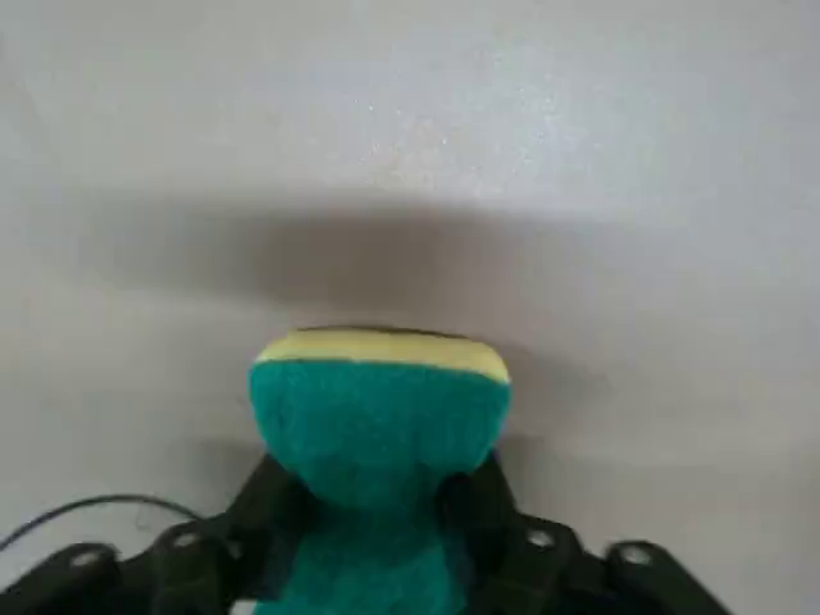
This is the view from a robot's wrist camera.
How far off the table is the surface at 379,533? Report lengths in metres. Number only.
0.042

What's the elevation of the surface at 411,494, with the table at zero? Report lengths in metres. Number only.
0.041

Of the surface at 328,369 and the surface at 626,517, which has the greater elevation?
surface at 328,369

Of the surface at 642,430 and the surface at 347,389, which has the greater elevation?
surface at 347,389

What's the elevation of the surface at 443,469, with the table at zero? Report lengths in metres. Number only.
0.040

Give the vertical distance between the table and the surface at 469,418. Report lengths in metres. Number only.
0.038

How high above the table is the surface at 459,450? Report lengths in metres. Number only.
0.039

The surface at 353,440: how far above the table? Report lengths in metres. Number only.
0.041

